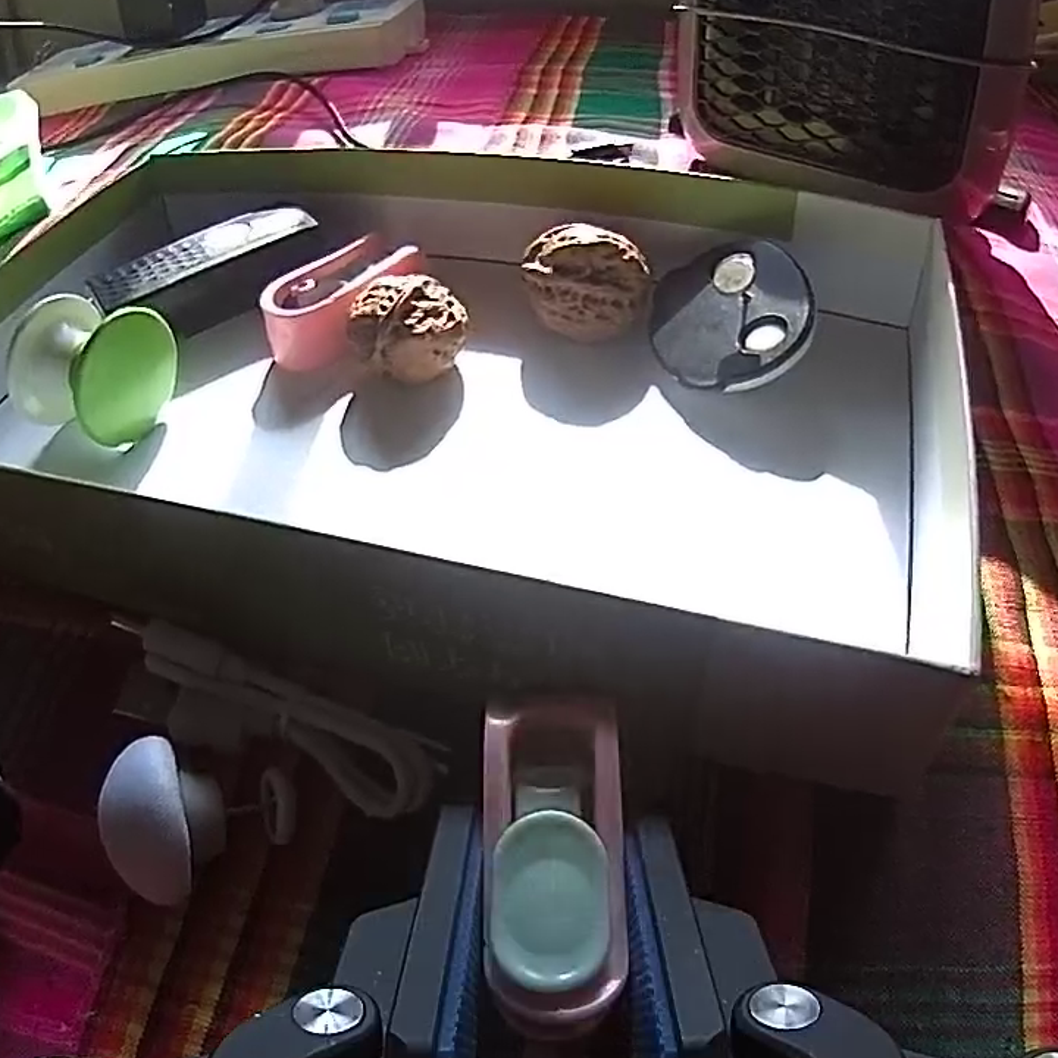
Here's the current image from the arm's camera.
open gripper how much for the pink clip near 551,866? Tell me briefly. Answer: About 17 mm, judging by the image.
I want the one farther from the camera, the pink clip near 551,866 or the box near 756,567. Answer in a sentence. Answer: The box is more distant.
